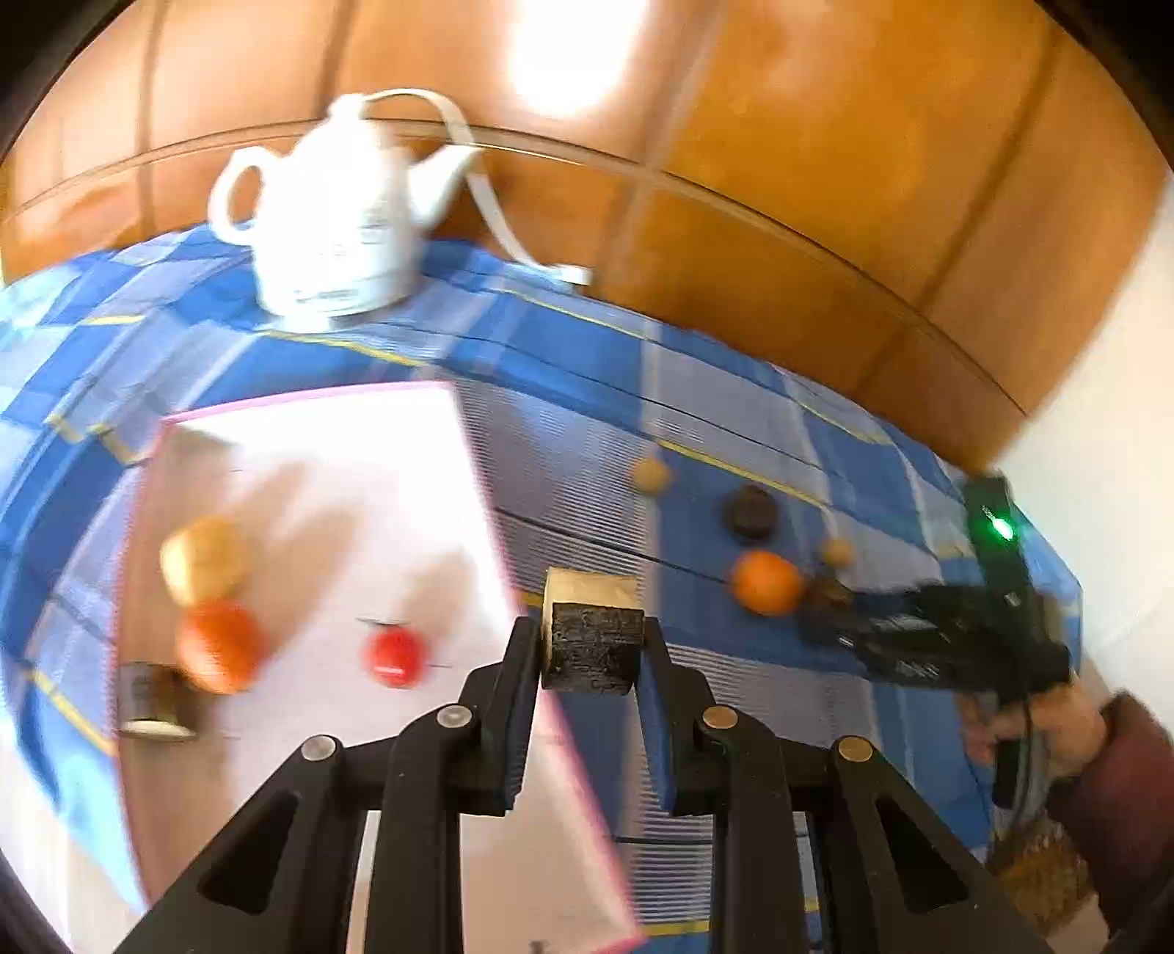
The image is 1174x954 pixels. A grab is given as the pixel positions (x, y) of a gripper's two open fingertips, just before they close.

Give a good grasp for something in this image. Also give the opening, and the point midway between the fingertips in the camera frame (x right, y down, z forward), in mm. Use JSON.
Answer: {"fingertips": [[828, 535], [840, 579]], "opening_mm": 42, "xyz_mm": [194, 34, 308]}

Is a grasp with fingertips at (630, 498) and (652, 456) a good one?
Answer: Yes

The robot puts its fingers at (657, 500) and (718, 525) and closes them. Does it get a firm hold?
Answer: No

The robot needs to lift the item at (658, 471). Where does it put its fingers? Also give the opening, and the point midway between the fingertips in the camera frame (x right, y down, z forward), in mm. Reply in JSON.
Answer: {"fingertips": [[607, 463], [685, 493]], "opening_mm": 56, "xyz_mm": [42, -22, 293]}

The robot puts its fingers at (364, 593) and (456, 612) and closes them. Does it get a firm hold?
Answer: No

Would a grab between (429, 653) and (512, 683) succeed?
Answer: No

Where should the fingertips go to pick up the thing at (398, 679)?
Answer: [[349, 654], [447, 675]]

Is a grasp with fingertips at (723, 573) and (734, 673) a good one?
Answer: No

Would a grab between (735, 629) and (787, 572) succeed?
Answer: Yes

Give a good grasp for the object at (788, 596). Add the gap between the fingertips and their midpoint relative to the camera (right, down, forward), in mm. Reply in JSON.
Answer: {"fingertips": [[747, 550], [755, 638]], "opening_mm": 63, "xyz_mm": [101, 48, 256]}

